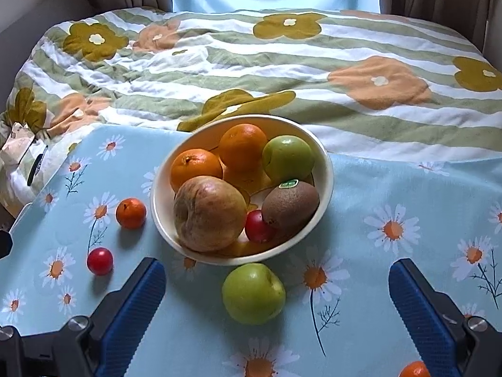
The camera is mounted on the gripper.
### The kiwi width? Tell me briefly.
The width across the kiwi works out to 41 mm.

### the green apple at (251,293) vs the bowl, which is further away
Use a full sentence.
Depth comparison of the green apple at (251,293) and the bowl: the farther is the bowl.

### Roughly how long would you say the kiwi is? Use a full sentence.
The estimate for the length of the kiwi is 58 mm.

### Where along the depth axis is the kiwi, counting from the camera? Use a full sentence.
Looking through the camera, the kiwi is about 263 mm away.

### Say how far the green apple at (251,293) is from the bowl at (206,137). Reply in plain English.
Straight-line distance, the green apple at (251,293) to the bowl at (206,137): 220 mm.

